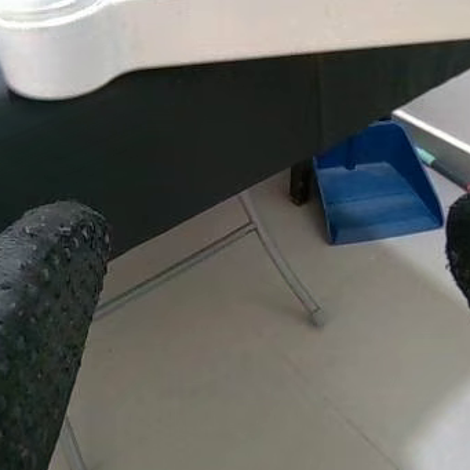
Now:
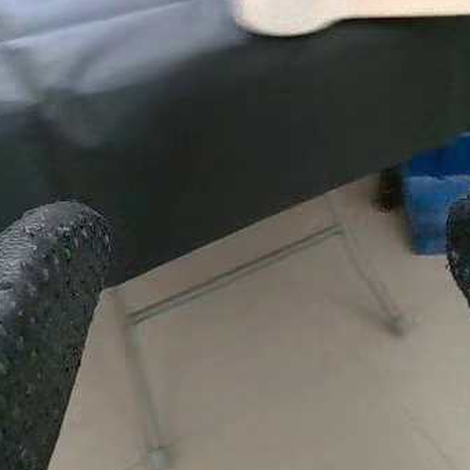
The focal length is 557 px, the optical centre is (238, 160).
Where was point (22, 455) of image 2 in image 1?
on the gripper
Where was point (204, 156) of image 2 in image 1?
[57, 187]
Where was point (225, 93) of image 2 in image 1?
[71, 119]
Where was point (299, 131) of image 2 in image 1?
[161, 151]
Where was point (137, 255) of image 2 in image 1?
out of view
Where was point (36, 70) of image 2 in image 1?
out of view
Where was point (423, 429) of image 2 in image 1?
[345, 417]
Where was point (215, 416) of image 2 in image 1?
[139, 431]
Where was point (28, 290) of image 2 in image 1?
on the gripper
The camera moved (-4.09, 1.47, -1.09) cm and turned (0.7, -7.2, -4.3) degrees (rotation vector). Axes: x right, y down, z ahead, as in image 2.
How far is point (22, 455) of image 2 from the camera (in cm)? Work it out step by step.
In image 1: it moves with the camera, so can't triangulate
Estimated depth ~ 6.5 cm
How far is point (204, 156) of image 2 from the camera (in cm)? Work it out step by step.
In image 1: (57, 187)
Lens distortion: small
Without the rotation = (57, 187) rotated by (-0.7, 7.2, 4.3) degrees = (130, 182)
Shift in x = 130 - 204 = -74 px
Pixels from centre = 130 - 238 = -108 px
Depth = (focal length * move right - pixels from centre * move ahead) / shift = (557 * (-4.09) - (-108) * (-1.09)) / (-74) = (-2278.13 - 117.72) / (-74) = -2395.85 / (-74) = 32.4 cm
